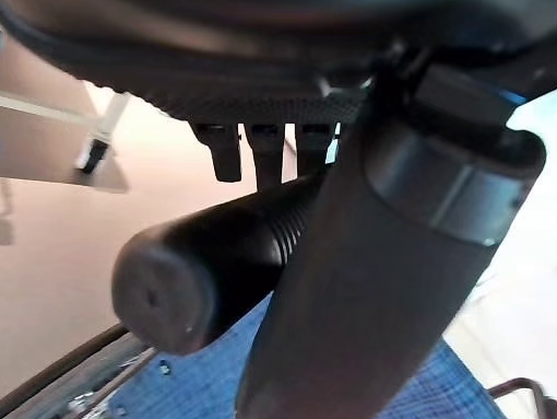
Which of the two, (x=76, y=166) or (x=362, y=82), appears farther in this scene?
(x=76, y=166)

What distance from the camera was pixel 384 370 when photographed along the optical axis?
0.05 metres

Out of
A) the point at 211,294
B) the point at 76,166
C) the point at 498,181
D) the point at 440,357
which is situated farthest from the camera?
the point at 76,166

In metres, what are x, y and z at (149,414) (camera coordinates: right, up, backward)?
(-0.138, -0.218, -0.343)

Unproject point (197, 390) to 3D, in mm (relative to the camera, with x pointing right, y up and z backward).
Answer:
(-77, -170, -303)

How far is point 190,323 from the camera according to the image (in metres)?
0.07

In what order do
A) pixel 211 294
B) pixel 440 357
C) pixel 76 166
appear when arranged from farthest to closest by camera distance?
pixel 76 166 > pixel 440 357 > pixel 211 294

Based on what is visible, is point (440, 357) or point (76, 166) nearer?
point (440, 357)

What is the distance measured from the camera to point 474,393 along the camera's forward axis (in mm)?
173

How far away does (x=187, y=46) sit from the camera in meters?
0.05

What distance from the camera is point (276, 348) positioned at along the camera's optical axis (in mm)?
59

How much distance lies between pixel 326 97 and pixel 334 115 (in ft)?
0.05

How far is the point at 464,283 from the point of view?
0.156ft

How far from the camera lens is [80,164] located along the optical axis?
0.68 metres

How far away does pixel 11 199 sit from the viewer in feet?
1.75

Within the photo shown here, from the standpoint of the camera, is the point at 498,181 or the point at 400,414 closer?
the point at 498,181

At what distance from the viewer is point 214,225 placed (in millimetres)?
75

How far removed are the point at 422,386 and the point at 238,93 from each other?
200 mm

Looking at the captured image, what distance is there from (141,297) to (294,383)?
36 mm

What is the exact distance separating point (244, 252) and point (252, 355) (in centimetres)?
2.2

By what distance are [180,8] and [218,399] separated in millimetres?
316

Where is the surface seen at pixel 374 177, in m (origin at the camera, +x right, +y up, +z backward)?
(0.013, 0.004, -0.045)

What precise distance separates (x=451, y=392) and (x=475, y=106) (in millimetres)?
189
